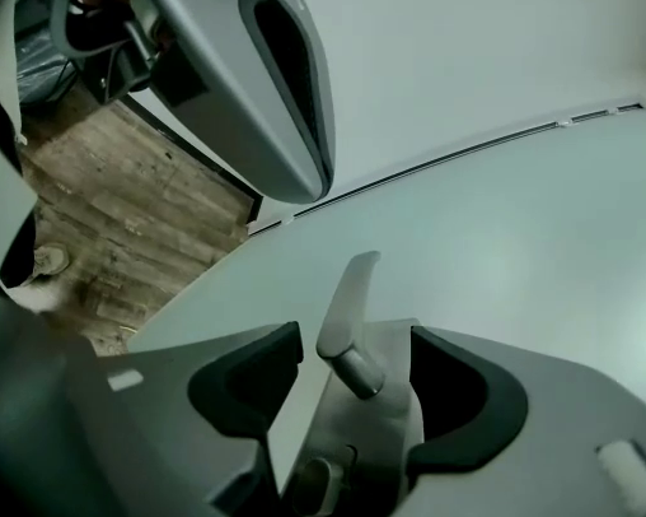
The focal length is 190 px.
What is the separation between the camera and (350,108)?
58.8 cm

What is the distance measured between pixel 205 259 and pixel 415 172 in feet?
3.451

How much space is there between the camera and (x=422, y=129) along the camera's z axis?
0.542 meters

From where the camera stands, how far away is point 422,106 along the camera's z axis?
489 millimetres

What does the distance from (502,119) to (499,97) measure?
0.080 m

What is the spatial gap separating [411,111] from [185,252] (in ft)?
3.756

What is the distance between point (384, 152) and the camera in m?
0.656

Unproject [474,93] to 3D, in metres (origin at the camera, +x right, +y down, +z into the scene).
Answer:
(0.496, -0.552, 0.381)

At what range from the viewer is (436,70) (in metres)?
0.382

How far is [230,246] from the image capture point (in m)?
1.061

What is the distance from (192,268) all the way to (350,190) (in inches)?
32.82

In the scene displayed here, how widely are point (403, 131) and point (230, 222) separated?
3.296 ft

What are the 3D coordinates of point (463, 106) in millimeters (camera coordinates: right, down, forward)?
(469, -519, 428)

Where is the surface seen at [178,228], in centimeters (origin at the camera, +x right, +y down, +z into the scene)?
(-70.5, -12.7, 83.9)

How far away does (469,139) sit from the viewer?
0.491m

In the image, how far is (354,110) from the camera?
587 mm

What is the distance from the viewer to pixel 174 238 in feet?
2.693

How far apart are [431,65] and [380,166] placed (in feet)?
1.385
